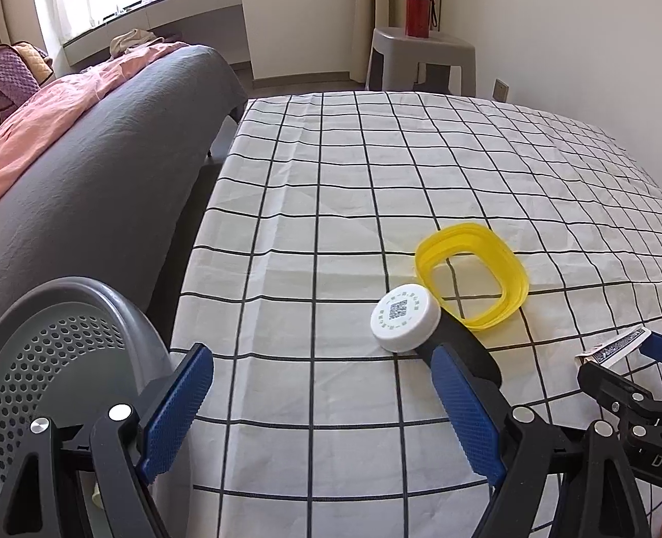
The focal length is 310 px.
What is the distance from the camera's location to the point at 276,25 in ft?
4.475

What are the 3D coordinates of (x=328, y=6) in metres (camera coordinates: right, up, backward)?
(-0.001, 1.449, -1.282)

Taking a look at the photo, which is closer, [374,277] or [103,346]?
[374,277]

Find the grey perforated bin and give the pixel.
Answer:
[29,368]

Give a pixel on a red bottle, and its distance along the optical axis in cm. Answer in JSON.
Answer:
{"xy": [417, 13], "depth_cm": 67.3}

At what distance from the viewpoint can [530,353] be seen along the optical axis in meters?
0.166

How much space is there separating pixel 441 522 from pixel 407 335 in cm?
10.3

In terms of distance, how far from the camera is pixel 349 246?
0.731 ft

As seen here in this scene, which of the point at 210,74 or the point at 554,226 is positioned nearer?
the point at 554,226

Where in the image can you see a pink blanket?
(15, 137)

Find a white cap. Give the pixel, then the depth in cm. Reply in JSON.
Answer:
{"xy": [405, 318], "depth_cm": 15.9}

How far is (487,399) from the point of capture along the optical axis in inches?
3.04

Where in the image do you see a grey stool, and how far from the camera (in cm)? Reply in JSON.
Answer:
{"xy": [422, 57], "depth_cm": 71.4}

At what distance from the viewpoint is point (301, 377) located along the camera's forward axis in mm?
165

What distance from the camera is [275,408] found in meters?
0.153

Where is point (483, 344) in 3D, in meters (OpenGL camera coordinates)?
(0.094, -0.046, -0.173)

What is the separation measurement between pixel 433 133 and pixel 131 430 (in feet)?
1.261

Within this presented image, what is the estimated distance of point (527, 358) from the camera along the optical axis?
164 mm

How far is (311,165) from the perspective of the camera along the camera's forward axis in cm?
28.7

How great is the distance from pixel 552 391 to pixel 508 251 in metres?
0.098

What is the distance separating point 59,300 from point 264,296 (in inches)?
7.13

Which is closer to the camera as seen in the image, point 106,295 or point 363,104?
point 106,295
